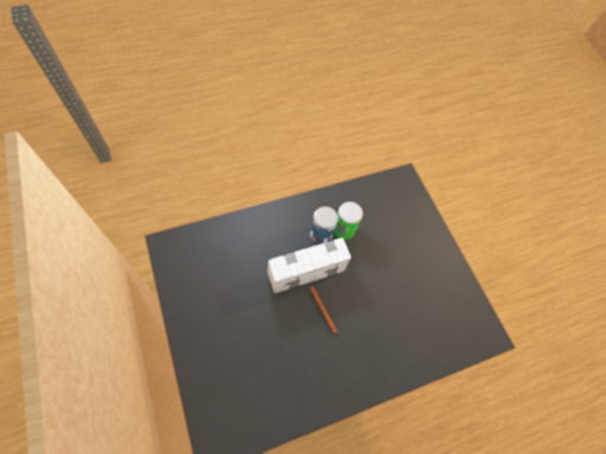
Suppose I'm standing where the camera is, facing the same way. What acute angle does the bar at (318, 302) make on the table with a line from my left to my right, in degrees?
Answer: 63
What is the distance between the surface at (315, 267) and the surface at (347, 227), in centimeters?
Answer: 16
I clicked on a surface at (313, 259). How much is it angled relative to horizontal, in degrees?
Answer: 0
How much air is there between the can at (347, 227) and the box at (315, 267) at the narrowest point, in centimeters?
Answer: 5
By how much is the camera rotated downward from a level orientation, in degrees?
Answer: 64
